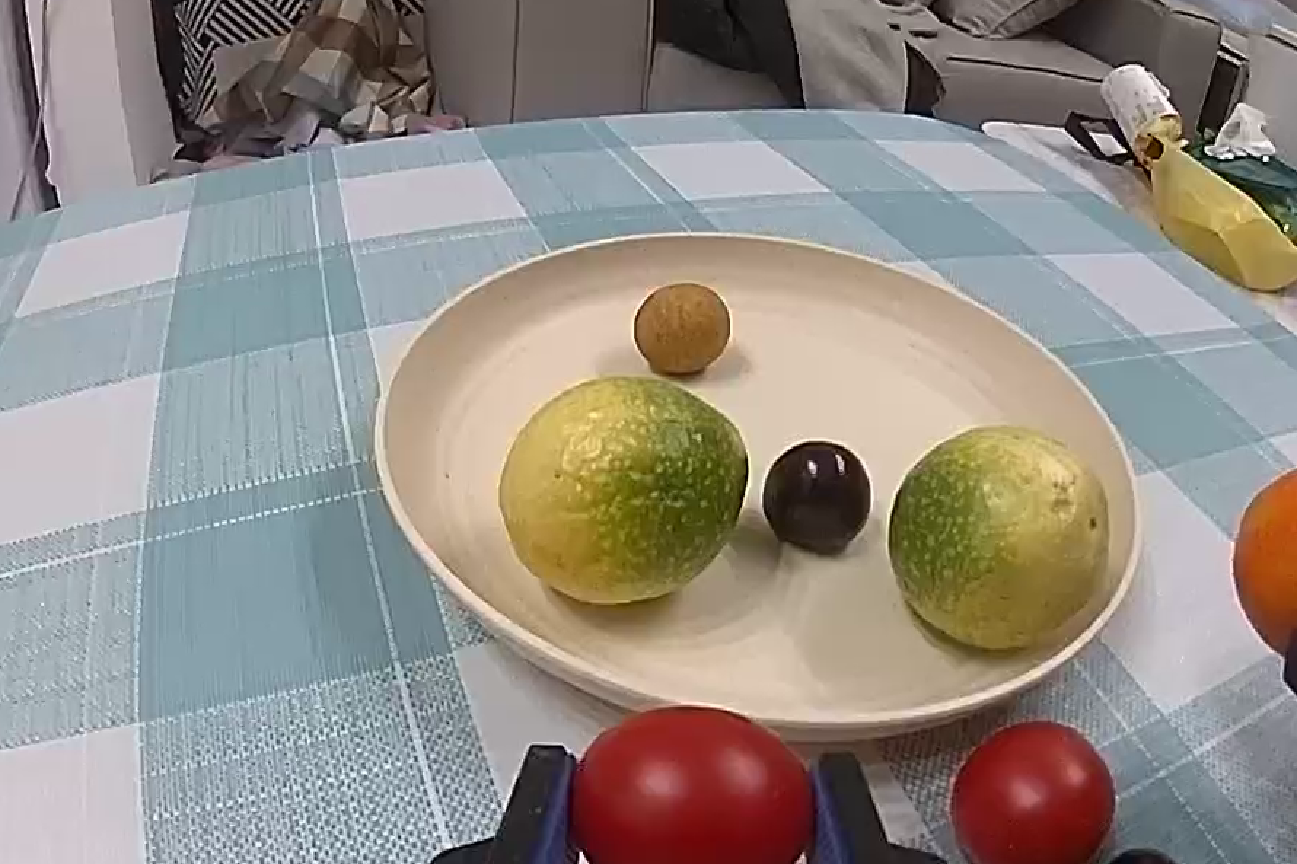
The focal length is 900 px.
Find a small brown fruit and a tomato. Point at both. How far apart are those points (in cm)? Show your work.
Small brown fruit: pixel (679, 328), depth ≈ 25.6 cm
Tomato: pixel (687, 802), depth ≈ 10.6 cm
Gap across the image ≈ 9.3 cm
Depth gap = 25.6 - 10.6 = 15.0 cm
Straight-line distance = √(gap across the image² + depth gap²) = √(9.3² + 15.0²) = 17.6 cm
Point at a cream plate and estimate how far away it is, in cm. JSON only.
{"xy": [848, 348], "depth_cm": 29.1}
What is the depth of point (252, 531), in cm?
21.2
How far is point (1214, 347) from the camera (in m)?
0.35
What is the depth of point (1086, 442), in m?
0.24
